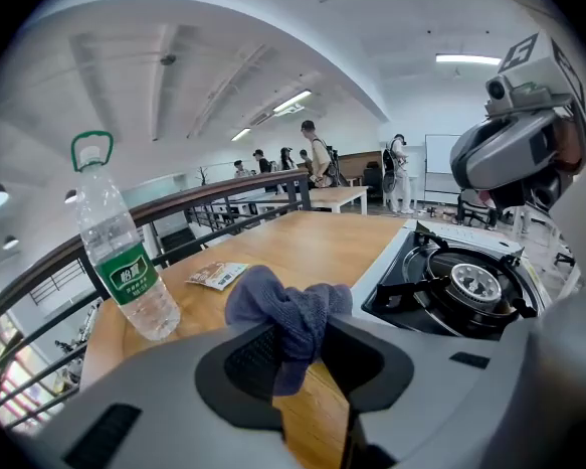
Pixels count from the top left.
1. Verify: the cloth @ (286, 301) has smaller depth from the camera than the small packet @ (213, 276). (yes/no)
Yes
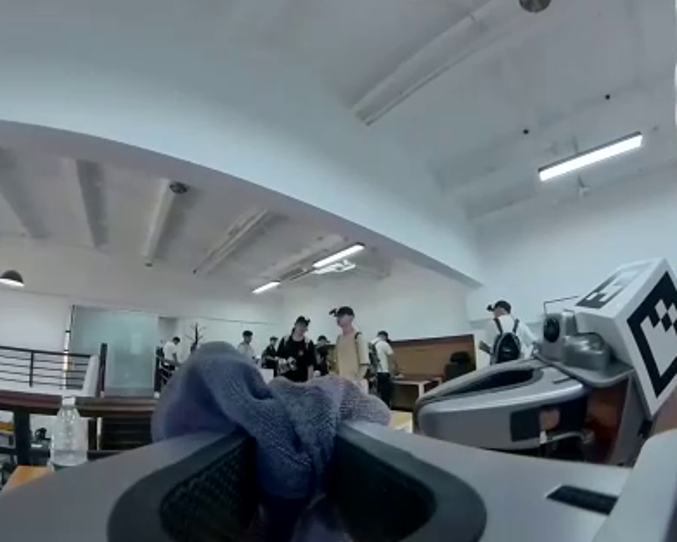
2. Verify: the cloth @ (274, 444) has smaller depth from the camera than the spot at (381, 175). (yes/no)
Yes
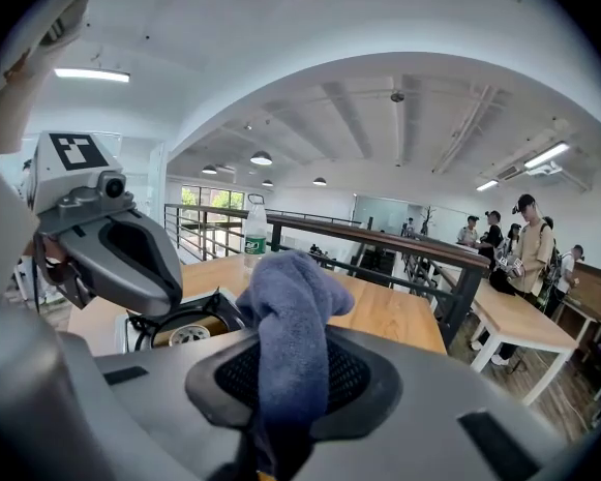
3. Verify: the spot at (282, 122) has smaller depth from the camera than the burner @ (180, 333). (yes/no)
No
